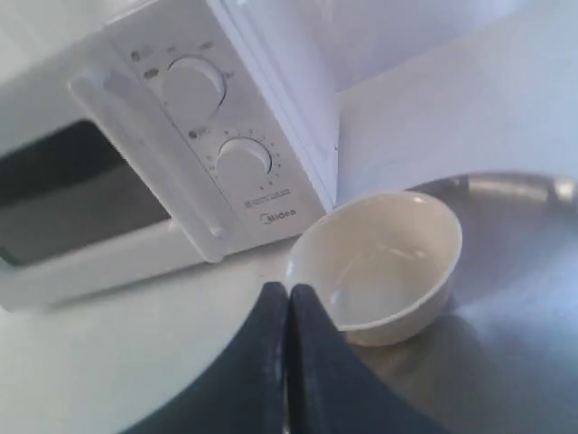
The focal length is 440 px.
How far from the point at column 275, row 136 is the point at column 87, row 322, in centimetres?
32 centimetres
What distance is there between the point at column 198, row 125 and the point at column 555, row 182, in centimetres?
28 centimetres
Taking the point at column 555, row 182 as the closer one, how much farther is the point at column 69, row 331, in centimetres?
17 centimetres
